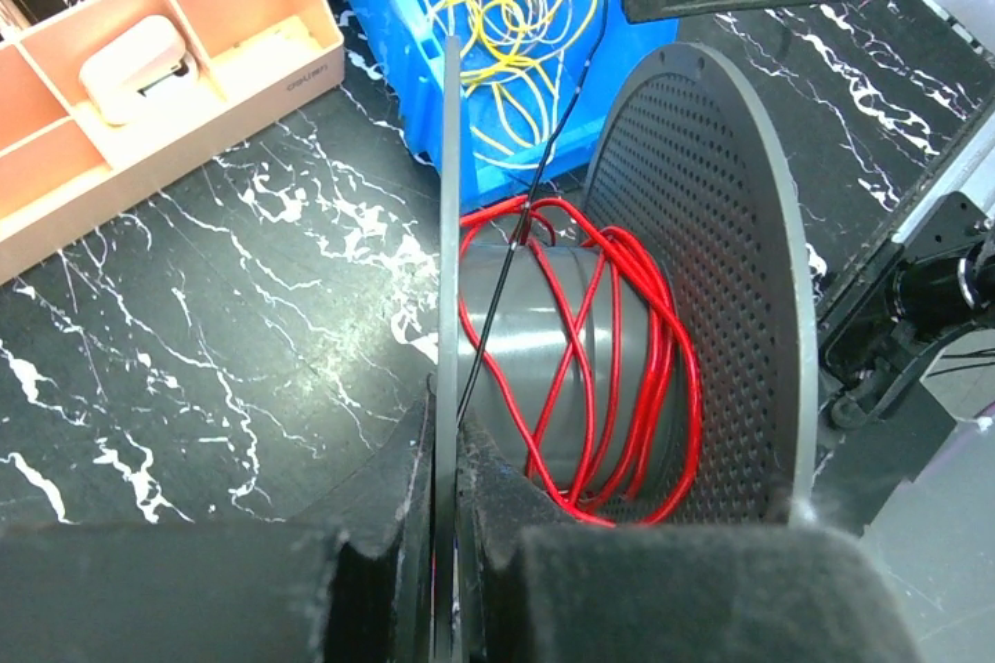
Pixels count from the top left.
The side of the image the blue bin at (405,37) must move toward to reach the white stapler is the left.
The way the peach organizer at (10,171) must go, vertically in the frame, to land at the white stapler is up.
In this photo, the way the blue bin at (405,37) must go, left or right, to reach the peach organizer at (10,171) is left.
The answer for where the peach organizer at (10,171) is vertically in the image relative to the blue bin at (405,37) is down.
